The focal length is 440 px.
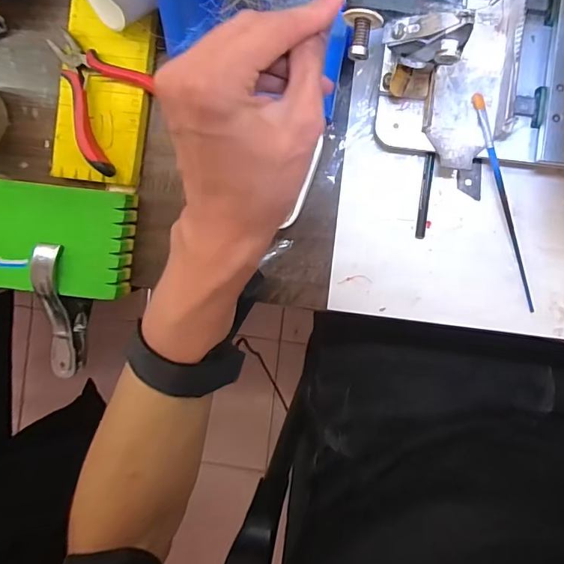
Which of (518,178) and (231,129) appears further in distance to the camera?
(518,178)

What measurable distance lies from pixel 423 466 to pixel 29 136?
451 millimetres

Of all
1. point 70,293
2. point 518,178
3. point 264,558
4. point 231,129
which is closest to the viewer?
point 231,129

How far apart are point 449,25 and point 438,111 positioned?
12.3 centimetres

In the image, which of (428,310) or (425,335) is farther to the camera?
(425,335)

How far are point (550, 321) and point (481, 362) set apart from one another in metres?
0.127

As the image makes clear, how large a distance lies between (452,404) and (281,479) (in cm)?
18.7

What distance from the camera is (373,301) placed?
33.9 cm

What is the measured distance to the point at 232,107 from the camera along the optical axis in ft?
0.592

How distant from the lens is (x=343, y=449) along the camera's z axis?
0.479 metres

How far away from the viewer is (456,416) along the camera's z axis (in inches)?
17.23

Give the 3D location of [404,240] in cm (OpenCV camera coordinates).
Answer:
(9.5, -3.2, 32.7)

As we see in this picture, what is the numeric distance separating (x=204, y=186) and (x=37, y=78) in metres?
0.249

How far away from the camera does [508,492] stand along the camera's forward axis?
40.8 centimetres

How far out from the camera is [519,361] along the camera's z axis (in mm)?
420

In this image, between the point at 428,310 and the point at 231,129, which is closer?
the point at 231,129

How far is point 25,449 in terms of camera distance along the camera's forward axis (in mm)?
677

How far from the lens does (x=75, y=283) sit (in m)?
0.364

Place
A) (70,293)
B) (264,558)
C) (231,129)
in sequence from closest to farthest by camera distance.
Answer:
(231,129) → (70,293) → (264,558)

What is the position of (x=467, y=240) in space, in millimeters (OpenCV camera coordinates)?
(141, -31, 318)

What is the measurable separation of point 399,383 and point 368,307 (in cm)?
15.3

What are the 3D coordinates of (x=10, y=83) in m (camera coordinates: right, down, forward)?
(-0.216, -0.163, 0.371)

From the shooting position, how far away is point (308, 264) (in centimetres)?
34.5
